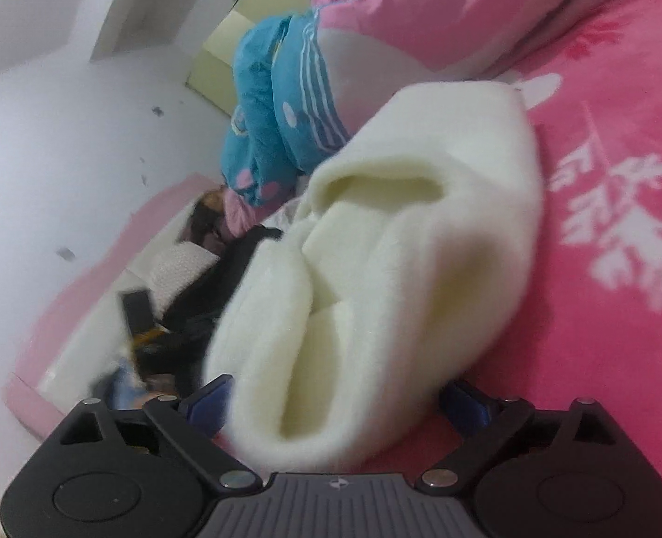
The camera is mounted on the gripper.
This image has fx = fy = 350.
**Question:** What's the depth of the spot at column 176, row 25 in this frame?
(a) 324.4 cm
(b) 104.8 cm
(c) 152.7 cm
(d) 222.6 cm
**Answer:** (d) 222.6 cm

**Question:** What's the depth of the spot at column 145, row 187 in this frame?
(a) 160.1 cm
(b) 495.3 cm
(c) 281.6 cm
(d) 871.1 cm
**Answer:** (a) 160.1 cm

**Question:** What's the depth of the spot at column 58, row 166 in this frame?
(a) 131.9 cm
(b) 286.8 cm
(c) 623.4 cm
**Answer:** (a) 131.9 cm

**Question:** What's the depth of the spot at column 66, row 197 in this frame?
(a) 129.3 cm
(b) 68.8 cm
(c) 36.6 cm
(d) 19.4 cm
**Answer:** (a) 129.3 cm

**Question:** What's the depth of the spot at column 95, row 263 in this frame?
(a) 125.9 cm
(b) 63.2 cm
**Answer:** (a) 125.9 cm

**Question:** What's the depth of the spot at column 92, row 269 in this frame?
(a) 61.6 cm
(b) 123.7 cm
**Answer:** (b) 123.7 cm

